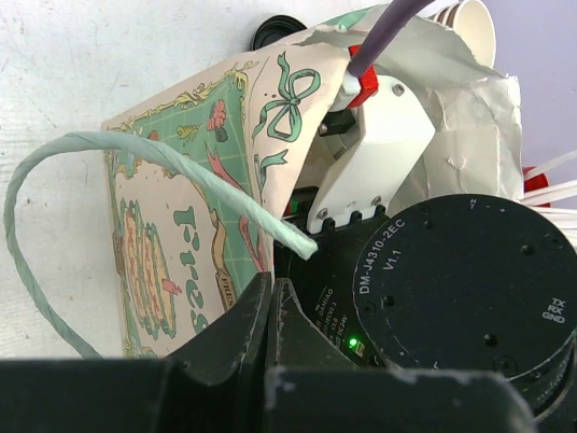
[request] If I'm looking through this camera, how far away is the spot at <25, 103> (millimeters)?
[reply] 302 millimeters or so.
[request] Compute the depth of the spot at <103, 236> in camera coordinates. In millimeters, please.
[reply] Maybe 339 millimeters.
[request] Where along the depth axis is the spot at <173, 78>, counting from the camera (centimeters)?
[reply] Roughly 37.1 centimeters.
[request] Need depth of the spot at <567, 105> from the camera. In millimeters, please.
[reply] Its depth is about 602 millimeters.
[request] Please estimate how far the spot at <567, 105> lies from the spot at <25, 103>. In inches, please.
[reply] That's roughly 26.0 inches.
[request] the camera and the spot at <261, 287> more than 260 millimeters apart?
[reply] No
